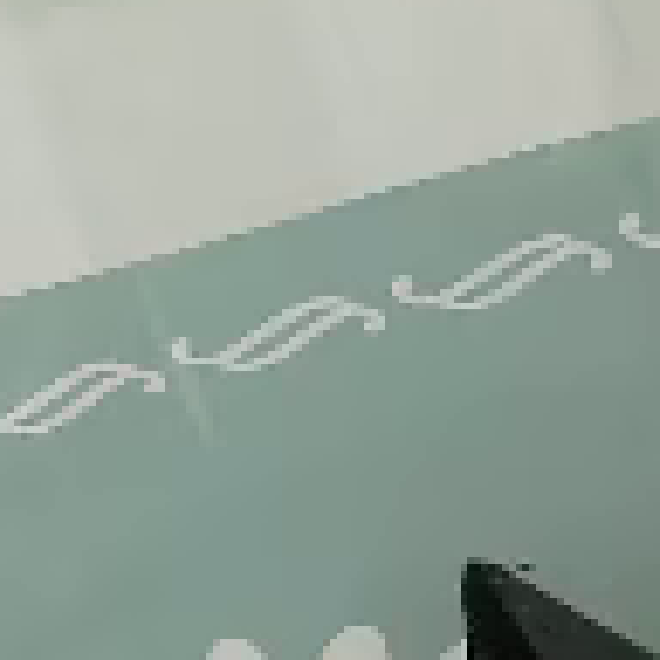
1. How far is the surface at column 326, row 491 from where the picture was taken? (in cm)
26.7 cm or so.
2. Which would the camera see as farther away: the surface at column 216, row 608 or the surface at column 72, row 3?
The surface at column 216, row 608.
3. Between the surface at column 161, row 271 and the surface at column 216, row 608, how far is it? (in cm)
Roughly 6.3 cm in a straight line.
